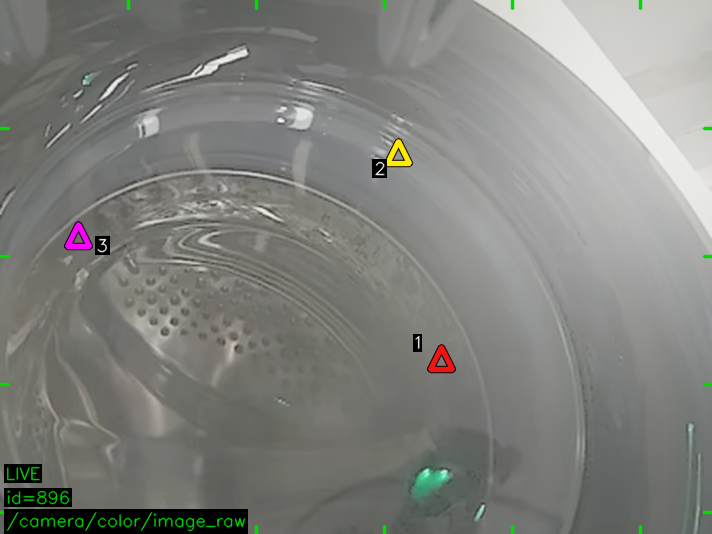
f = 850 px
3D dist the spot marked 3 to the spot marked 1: 19.2 centimeters
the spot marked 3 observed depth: 40.7 centimeters
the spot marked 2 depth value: 47.3 centimeters
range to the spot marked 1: 44.9 centimeters
